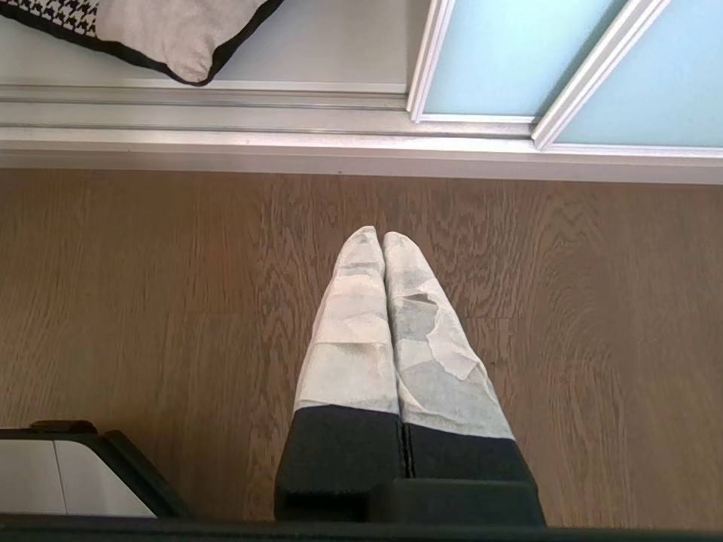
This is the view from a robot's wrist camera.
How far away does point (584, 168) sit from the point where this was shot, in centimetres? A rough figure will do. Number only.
78
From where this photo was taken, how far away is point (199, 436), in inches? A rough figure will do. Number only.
26
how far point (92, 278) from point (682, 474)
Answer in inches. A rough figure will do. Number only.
36
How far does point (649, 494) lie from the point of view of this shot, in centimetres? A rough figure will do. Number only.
71
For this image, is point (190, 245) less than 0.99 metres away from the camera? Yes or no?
yes
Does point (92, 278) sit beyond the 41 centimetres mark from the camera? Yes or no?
yes
